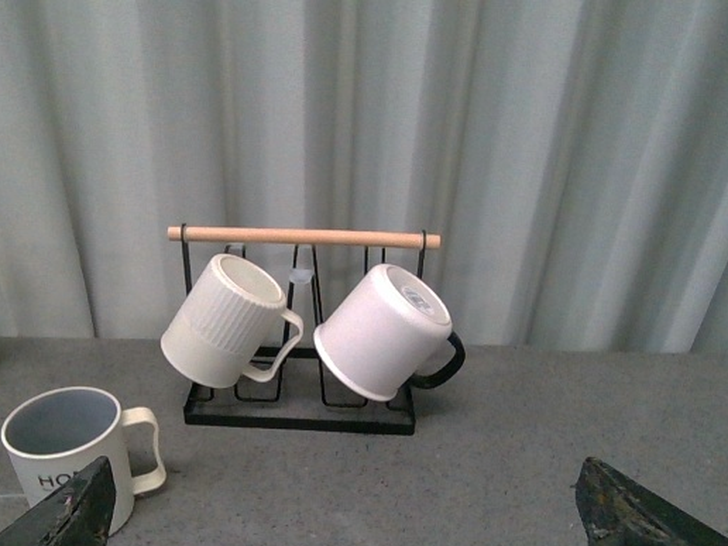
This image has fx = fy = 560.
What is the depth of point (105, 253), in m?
0.67
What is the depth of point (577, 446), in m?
0.53
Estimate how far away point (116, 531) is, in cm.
43.7
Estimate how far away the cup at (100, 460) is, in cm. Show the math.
Physical size ≈ 13.3 cm
Endpoints: (3, 426), (163, 482)
Size in pixels = sqrt((163 - 3)^2 + (482 - 426)^2) = 170 px
Distance = focal length * physical size / size in pixels = 560 * 13.3 / 170 = 43.8 cm
